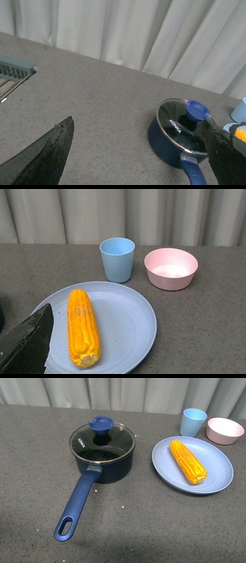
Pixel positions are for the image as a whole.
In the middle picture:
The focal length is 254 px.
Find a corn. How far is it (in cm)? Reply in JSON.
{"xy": [82, 327], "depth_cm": 39.5}
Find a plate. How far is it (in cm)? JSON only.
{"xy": [124, 327], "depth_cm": 45.4}
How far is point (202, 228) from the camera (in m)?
0.735
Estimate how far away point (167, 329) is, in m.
0.457
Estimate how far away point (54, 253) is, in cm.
69.3
